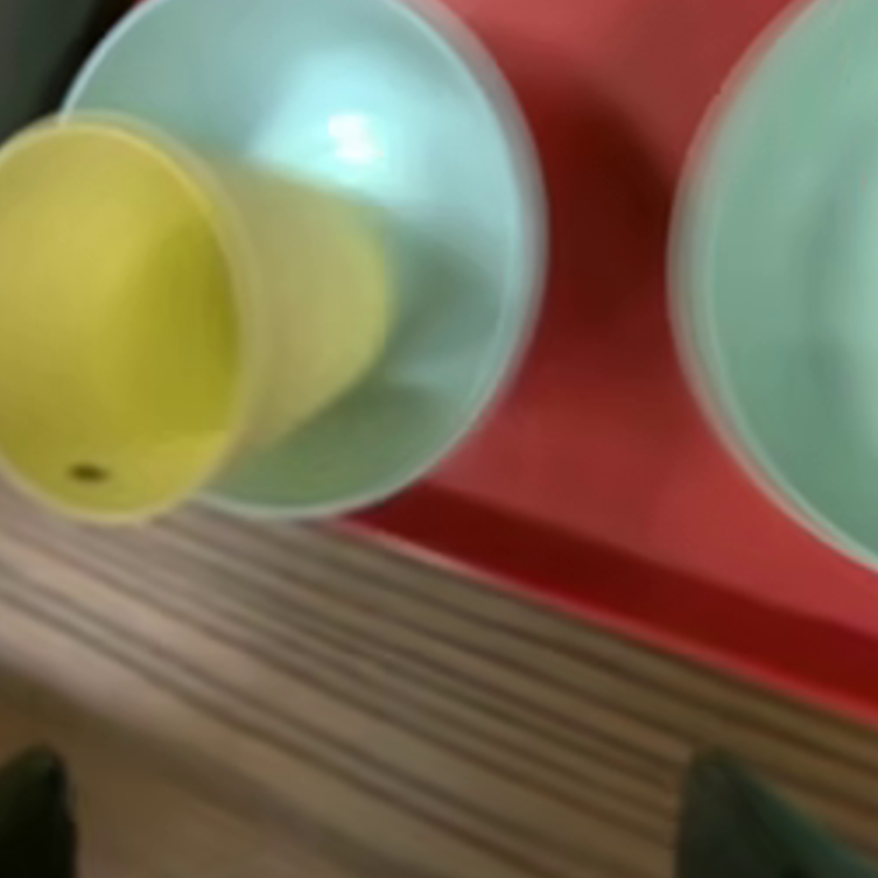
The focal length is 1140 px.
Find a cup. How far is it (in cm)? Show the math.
Location: (169, 306)
Endpoints: (85, 521), (213, 157)
Span in pixels = √((213 − 85)² + (521 − 157)²) = 386 px
Real span ≈ 7.7 cm
Depth = focal length × real span / span in pixels = 1140 × 7.7 / 386 = 22.7 cm
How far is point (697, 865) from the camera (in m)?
0.089
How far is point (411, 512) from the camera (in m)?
0.282
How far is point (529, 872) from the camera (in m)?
0.292
